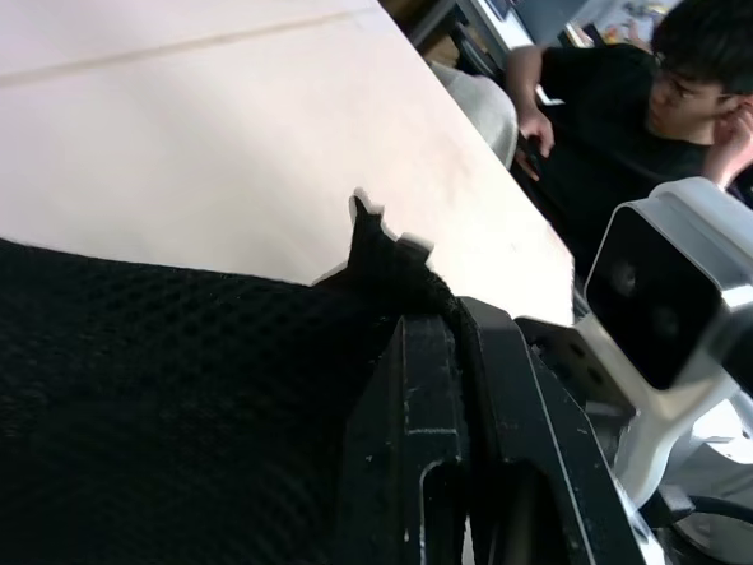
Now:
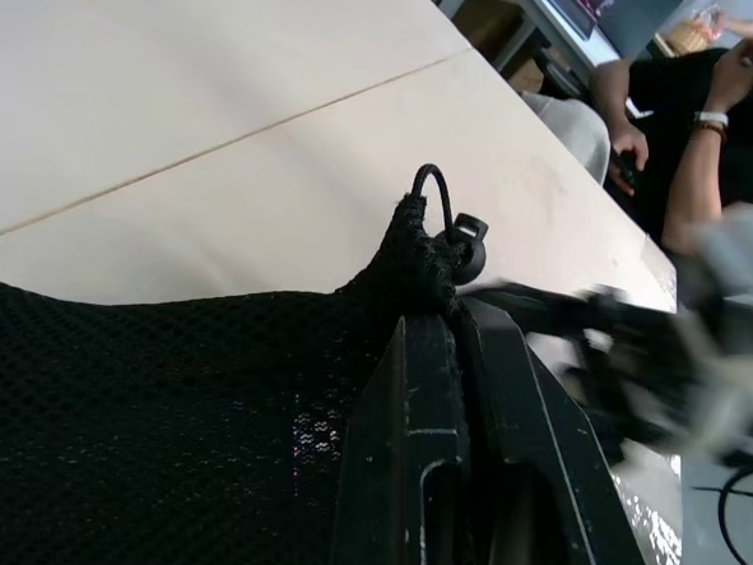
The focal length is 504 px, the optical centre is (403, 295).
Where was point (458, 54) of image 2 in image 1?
[363, 11]
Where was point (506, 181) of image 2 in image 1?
[409, 156]
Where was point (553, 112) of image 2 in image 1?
[462, 87]
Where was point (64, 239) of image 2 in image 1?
out of view
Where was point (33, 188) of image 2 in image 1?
out of view
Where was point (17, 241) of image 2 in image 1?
out of view
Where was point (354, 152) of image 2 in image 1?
[231, 107]
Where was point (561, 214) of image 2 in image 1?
[464, 196]
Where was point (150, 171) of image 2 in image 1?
out of view
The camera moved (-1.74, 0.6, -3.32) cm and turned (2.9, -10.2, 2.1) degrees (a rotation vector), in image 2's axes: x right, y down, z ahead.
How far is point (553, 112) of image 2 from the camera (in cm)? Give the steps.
Same point in image 1: (462, 87)
Lens distortion: small
Corrected for the turn = (462, 87) rotated by (-2.9, 10.2, -2.1) degrees = (546, 106)
Shift in x = 546 - 553 = -7 px, too small to triangulate
Estimated depth ≈ 72.7 cm
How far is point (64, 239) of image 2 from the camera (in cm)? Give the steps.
Same point in image 1: out of view, so can't triangulate
Estimated depth ≈ 19.9 cm
